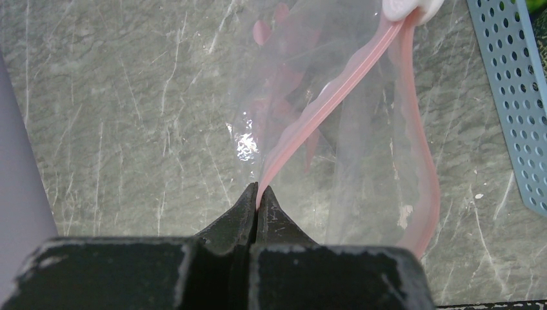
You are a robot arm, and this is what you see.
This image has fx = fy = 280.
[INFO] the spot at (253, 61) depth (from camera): 0.337 m
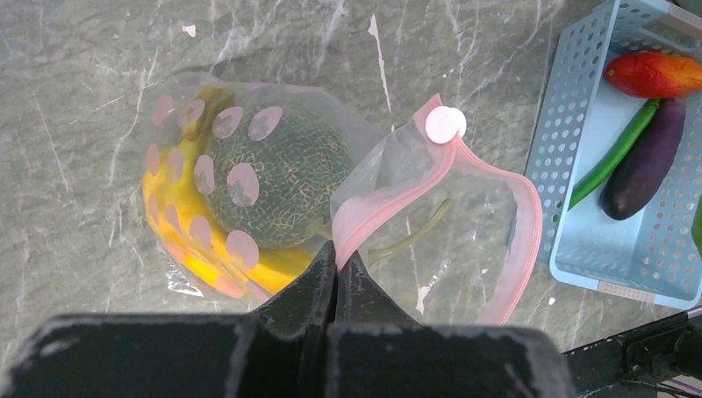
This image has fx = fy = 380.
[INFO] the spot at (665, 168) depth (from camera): 0.435 m
